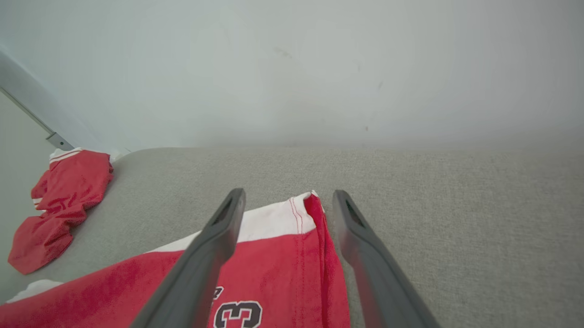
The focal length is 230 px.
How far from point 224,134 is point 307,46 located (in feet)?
1.186

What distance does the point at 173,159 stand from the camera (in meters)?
0.418

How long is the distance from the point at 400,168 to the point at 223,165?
0.827ft

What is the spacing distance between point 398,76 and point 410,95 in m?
0.042

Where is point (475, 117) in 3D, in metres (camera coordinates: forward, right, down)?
(0.356, 0.298, -0.075)

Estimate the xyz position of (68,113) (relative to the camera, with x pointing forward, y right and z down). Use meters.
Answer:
(0.823, -0.853, -0.193)

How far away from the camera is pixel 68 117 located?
836mm

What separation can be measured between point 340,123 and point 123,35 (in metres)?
0.539

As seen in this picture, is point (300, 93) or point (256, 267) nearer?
point (256, 267)

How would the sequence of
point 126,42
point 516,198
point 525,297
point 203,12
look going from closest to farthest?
1. point 525,297
2. point 516,198
3. point 203,12
4. point 126,42

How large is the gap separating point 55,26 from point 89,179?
0.499 metres

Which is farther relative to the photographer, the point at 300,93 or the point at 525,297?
the point at 300,93

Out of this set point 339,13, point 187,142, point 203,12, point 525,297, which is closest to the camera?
point 525,297

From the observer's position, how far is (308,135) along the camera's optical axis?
0.526 m

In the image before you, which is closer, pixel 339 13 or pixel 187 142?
pixel 339 13

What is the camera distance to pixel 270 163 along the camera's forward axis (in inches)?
12.84

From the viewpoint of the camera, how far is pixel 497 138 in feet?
1.196

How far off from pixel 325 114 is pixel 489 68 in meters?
0.264

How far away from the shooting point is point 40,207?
0.352m

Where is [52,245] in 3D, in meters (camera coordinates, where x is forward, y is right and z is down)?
(0.294, -0.330, 0.114)

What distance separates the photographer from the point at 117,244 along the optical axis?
10.90 inches

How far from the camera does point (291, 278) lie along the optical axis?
16.8 cm

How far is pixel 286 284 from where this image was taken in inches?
6.51
